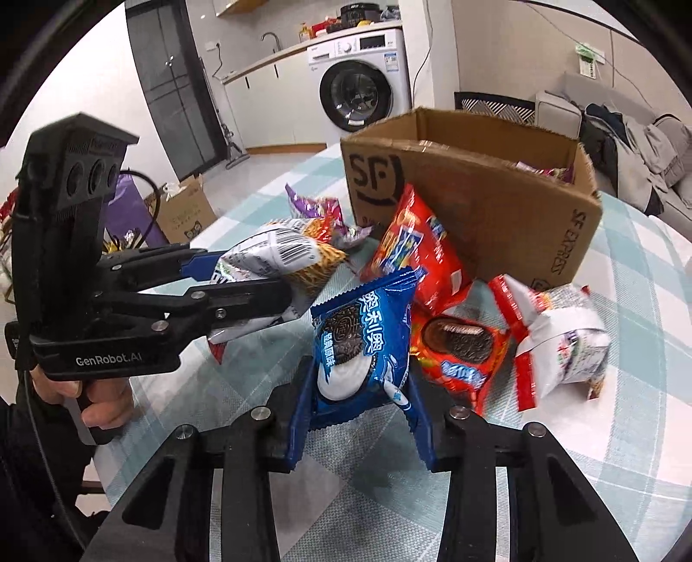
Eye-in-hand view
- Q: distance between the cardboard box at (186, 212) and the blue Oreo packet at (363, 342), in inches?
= 63.6
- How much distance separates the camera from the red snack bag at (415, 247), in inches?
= 6.5
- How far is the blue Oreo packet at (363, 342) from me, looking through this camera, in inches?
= 4.2
